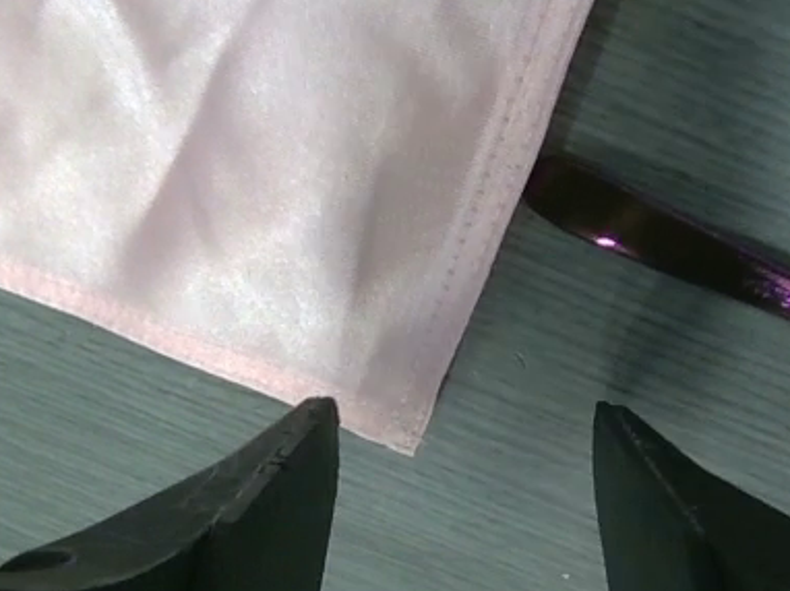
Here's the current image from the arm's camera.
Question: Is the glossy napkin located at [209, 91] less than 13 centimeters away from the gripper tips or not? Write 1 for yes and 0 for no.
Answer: 1

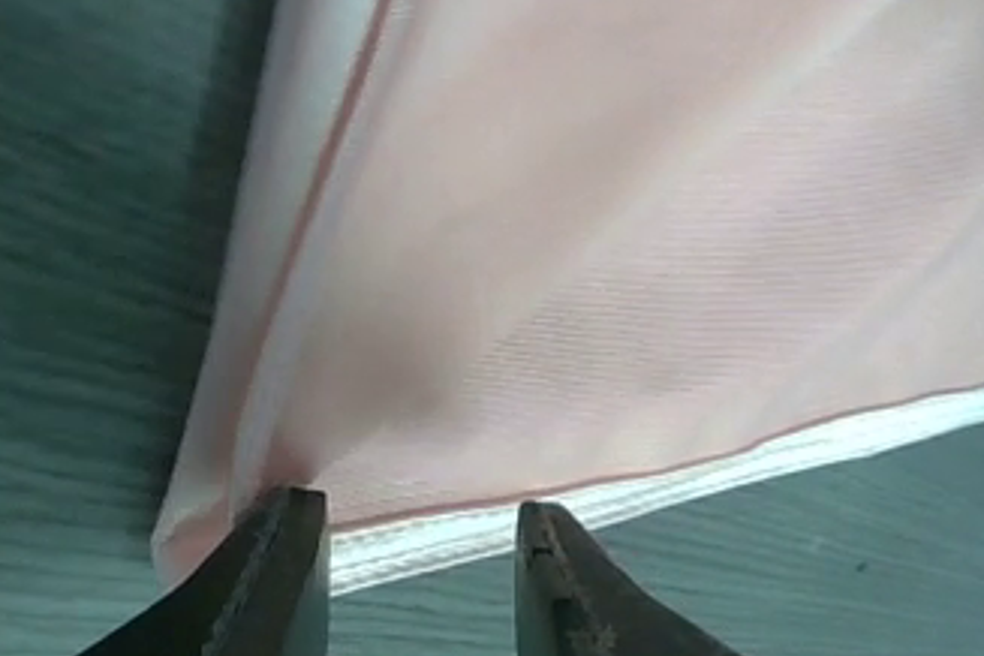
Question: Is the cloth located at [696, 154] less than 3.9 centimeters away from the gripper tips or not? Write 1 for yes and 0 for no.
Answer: 0

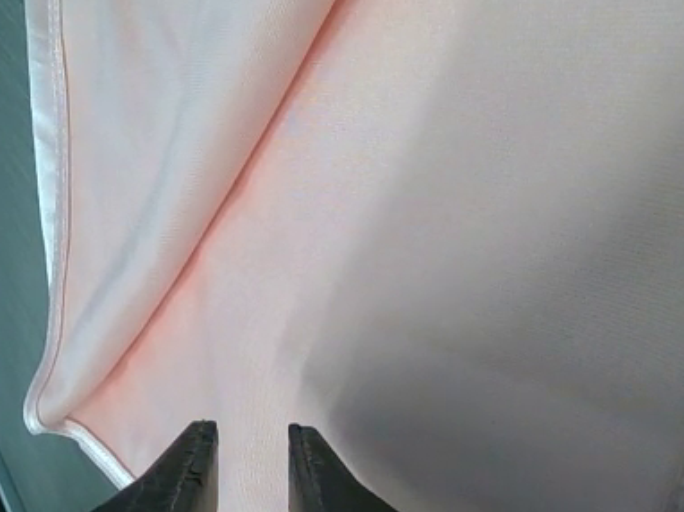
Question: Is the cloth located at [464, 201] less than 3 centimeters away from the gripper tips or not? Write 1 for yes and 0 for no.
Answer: 0

